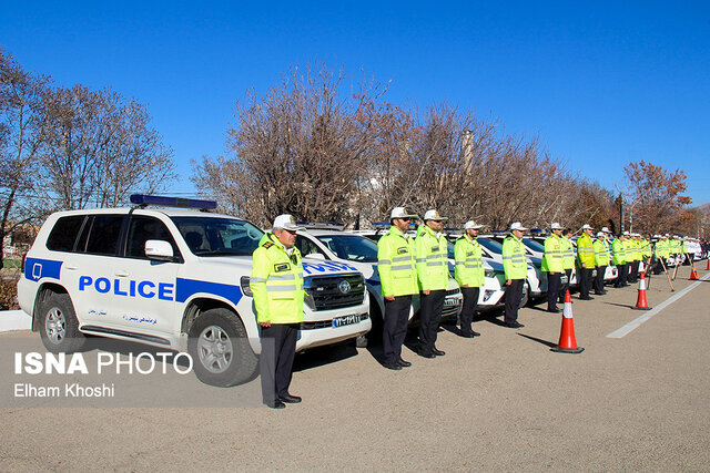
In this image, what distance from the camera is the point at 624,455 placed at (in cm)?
416

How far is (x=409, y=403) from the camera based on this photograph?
216 inches

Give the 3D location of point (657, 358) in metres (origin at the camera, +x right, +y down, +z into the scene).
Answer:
(3.98, 1.61, 7.38)

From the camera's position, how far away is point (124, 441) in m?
4.51

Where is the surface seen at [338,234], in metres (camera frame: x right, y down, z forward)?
(-0.27, -0.04, 9.30)

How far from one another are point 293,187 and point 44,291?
25.7 feet

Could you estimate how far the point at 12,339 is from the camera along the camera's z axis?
8.69 m

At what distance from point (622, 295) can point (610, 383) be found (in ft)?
34.3

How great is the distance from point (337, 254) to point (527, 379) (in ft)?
11.5

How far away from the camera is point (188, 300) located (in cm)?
604

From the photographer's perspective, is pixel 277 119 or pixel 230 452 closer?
pixel 230 452

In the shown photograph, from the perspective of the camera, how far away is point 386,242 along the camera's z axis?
22.8 feet

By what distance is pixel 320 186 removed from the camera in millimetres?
14617

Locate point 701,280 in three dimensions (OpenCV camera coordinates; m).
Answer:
(13.10, 1.68, 21.14)

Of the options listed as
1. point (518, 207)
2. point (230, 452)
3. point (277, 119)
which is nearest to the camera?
point (230, 452)

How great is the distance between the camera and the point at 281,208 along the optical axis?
14914mm

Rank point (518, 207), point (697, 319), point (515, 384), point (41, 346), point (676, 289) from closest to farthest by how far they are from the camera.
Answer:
point (515, 384)
point (41, 346)
point (697, 319)
point (676, 289)
point (518, 207)

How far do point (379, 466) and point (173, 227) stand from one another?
3886 mm

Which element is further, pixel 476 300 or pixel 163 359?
pixel 476 300

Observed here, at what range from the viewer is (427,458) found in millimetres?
4160

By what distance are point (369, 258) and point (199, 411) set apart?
4.26 metres

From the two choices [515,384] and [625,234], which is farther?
[625,234]

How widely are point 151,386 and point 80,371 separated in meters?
1.22
